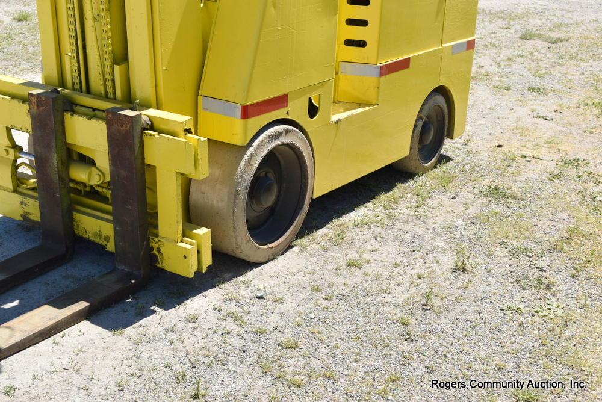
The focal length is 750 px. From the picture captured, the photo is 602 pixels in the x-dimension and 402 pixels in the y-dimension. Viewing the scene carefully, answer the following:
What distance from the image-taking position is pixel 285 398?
3.95 meters

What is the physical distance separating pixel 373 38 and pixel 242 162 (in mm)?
1796

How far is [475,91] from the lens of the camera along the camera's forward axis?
10.7m

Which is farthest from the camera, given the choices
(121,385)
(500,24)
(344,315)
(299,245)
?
(500,24)

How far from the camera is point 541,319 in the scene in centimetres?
481

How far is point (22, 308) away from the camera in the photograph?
468 centimetres

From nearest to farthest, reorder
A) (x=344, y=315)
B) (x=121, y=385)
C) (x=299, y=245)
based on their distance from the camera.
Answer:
(x=121, y=385), (x=344, y=315), (x=299, y=245)

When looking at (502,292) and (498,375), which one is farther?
(502,292)

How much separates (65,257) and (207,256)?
42.6 inches

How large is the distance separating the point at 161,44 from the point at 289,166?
147 cm

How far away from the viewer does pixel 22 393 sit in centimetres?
389

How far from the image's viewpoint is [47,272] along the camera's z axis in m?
5.09

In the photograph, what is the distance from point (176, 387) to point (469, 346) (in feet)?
5.71

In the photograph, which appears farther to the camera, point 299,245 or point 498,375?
point 299,245

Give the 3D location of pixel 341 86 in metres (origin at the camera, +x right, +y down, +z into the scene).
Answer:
(0.33, -0.95, 6.25)

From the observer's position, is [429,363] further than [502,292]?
No

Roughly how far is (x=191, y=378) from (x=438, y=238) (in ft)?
8.59

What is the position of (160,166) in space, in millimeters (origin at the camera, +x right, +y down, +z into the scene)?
(-854, -207, 4586)

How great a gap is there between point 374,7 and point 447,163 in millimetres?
2298

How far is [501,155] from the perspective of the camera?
26.1ft

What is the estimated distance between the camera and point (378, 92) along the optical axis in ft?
20.0

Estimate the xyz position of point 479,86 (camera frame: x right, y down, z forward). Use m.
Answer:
(2.59, -1.66, 10.95)

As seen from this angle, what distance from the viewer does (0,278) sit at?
4797 mm
